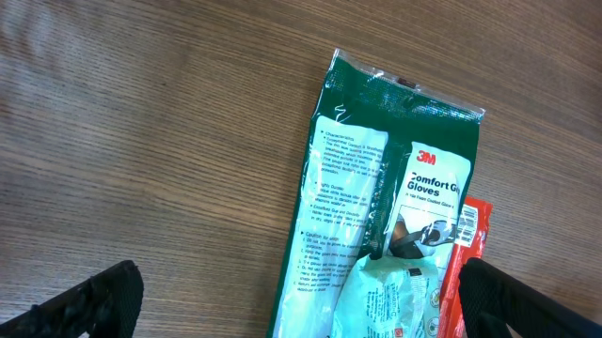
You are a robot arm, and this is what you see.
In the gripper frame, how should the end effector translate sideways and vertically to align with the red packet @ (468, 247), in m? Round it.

Shift 0.13 m right and 0.09 m down.

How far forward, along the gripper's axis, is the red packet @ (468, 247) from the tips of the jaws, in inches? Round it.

It's 5 in.

